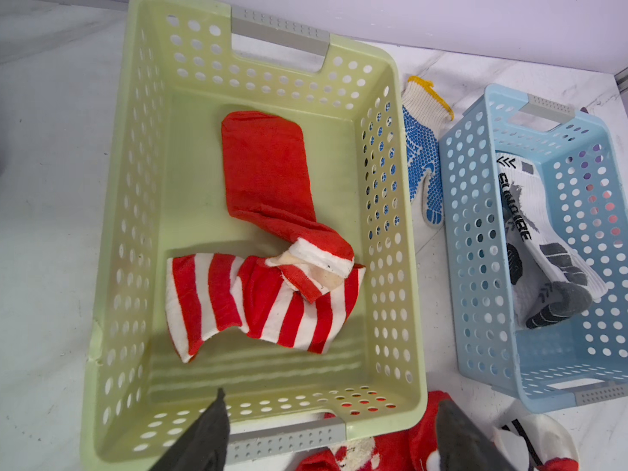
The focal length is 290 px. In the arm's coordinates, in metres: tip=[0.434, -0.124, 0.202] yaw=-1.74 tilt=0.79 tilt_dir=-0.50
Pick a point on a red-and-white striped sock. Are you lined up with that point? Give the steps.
Red-and-white striped sock: pixel (224, 291)
Spot straight below the gripper: (274, 366)
Offset right in the image ≈ -0.045 m
Offset up in the image ≈ 0.054 m
Image right, in the arm's axes = (cos(yaw), sin(yaw)) = (cos(-1.74), sin(-1.74)) = (-0.168, -0.986)
Image up, in the arm's axes = (-sin(yaw), cos(yaw)) = (0.986, -0.168)
Move = offset right × image right + offset up × image up = -0.045 × (-0.168, -0.986) + 0.054 × (0.986, -0.168) = (0.061, 0.035) m
New position = tip + move = (0.434, -0.124) + (0.061, 0.035) = (0.495, -0.089) m
Length of the move = √(0.061² + 0.035²) = 0.070 m
Lined up (within 0.02 m)? 0.070 ≥ 0.02, so no
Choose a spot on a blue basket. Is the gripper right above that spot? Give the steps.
Blue basket: pixel (601, 345)
Spot straight below the gripper: (274, 366)
Offset right in the image ≈ 0.395 m
Offset up in the image ≈ 0.014 m
Image right, in the arm's axes = (cos(yaw), sin(yaw)) = (cos(-1.74), sin(-1.74)) = (-0.168, -0.986)
Image up, in the arm's axes = (-sin(yaw), cos(yaw)) = (0.986, -0.168)
Move = offset right × image right + offset up × image up = 0.395 × (-0.168, -0.986) + 0.014 × (0.986, -0.168) = (-0.053, -0.392) m
New position = tip + move = (0.434, -0.124) + (-0.053, -0.392) = (0.381, -0.516) m
Length of the move = √((-0.053)² + (-0.392)²) = 0.396 m
Lined up (within 0.02 m)? 0.396 ≥ 0.02, so no
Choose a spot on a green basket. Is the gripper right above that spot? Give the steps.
Green basket: pixel (187, 81)
Spot straight below the gripper: (274, 366)
Offset right in the image ≈ -0.095 m
Offset up in the image ≈ 0.238 m
Image right, in the arm's axes = (cos(yaw), sin(yaw)) = (cos(-1.74), sin(-1.74)) = (-0.168, -0.986)
Image up, in the arm's axes = (-sin(yaw), cos(yaw)) = (0.986, -0.168)
Move = offset right × image right + offset up × image up = -0.095 × (-0.168, -0.986) + 0.238 × (0.986, -0.168) = (0.251, 0.054) m
New position = tip + move = (0.434, -0.124) + (0.251, 0.054) = (0.685, -0.070) m
Length of the move = √(0.251² + 0.054²) = 0.257 m
Lined up (within 0.02 m)? 0.257 ≥ 0.02, so no
